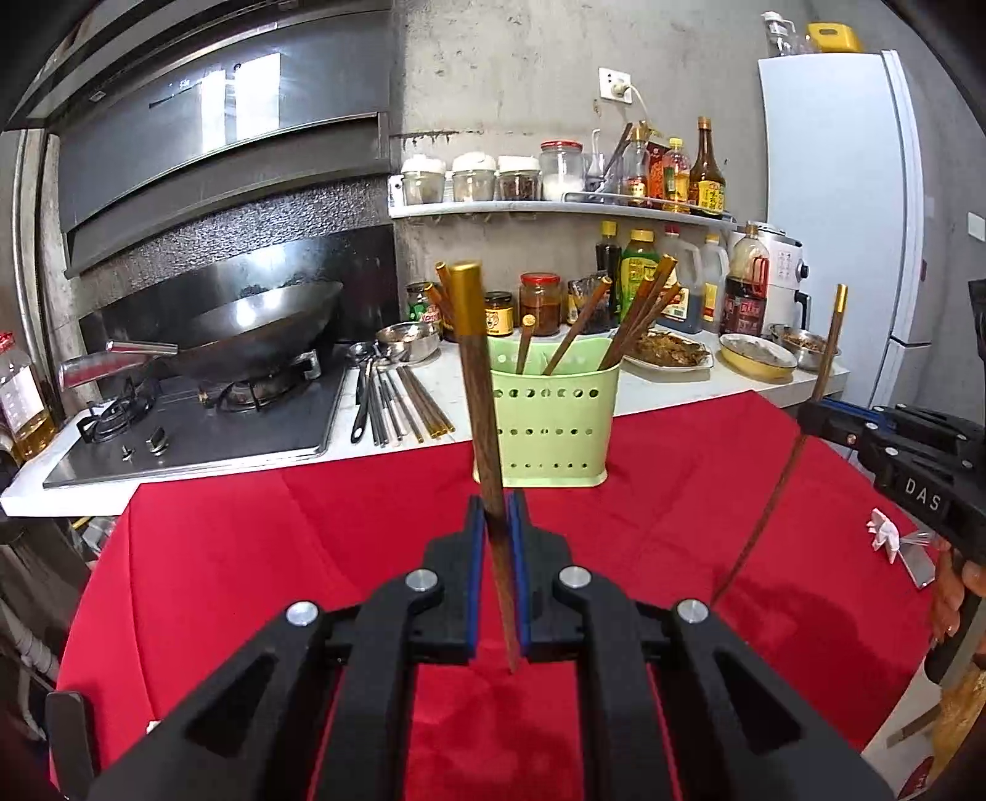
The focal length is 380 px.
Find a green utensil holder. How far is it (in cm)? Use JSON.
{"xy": [553, 421], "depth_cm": 34.8}
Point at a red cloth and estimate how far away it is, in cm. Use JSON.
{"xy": [203, 560], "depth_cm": 28.0}
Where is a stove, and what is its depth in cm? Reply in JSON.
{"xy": [169, 426], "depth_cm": 49.5}
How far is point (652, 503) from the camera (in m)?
0.35
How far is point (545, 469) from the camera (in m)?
0.38
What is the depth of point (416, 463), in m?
0.42
